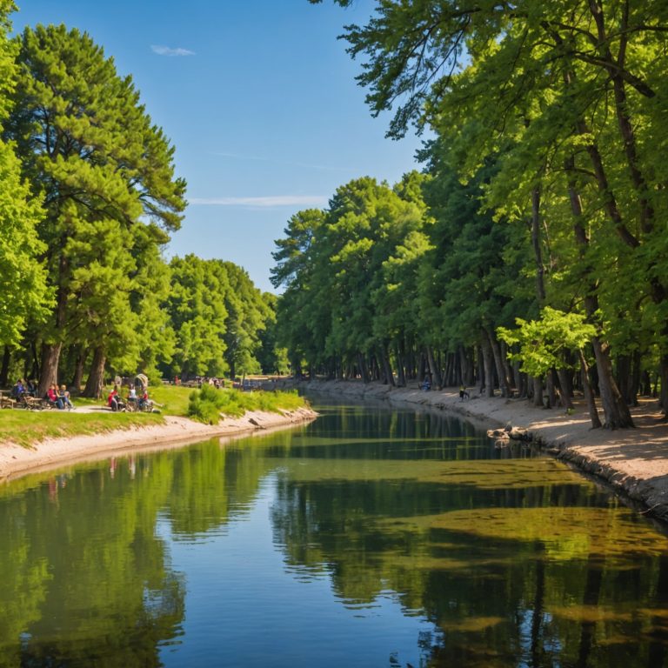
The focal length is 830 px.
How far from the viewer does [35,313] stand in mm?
32969

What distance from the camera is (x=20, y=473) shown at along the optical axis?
28031 mm

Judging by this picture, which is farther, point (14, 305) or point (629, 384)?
point (629, 384)

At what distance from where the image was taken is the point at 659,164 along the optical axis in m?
16.5

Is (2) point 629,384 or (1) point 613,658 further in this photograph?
(2) point 629,384

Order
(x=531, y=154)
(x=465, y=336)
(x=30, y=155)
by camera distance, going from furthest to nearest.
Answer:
(x=465, y=336), (x=30, y=155), (x=531, y=154)

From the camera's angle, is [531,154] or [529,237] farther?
[529,237]

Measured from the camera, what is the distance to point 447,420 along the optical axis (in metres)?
52.7

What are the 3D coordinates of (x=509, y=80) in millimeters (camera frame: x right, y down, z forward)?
(3616, -5231, 17125)

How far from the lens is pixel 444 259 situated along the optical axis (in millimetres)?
61062

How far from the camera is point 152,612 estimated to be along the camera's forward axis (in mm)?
13070

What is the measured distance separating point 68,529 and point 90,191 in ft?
90.9

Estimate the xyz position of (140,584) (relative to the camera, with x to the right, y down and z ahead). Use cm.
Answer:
(-344, 446, 1475)

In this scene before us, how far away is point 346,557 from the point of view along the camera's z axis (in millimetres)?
16578

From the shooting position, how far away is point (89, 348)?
157 ft

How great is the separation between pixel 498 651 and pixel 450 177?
158 ft

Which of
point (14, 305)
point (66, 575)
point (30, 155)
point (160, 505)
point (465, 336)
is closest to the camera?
point (66, 575)

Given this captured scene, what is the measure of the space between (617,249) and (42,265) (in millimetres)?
24583

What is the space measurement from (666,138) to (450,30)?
196 inches

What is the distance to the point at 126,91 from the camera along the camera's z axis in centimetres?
5069

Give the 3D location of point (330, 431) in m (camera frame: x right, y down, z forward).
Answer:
(-0.22, 5.40, 45.84)

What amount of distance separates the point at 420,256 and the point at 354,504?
5634 centimetres

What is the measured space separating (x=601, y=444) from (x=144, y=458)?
17.5 meters
